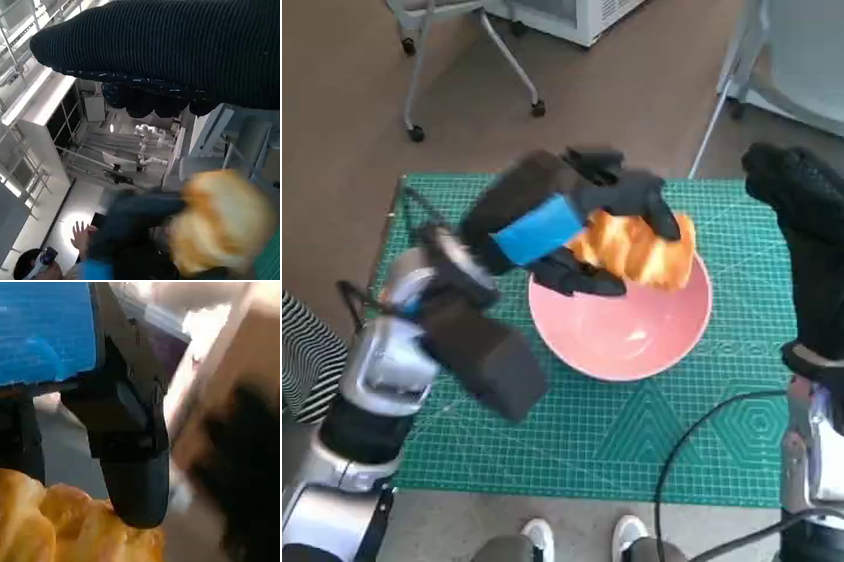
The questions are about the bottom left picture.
Q1. the camera and the spot at (104, 415) less than 5 centimetres apart?
A1. nope

Q2. Pick the nearer of the spot at (137, 530) and the spot at (104, 389).
A2. the spot at (104, 389)

Q3. How far off is the spot at (88, 527) from whoever took this picture?
A3. 12.1 centimetres

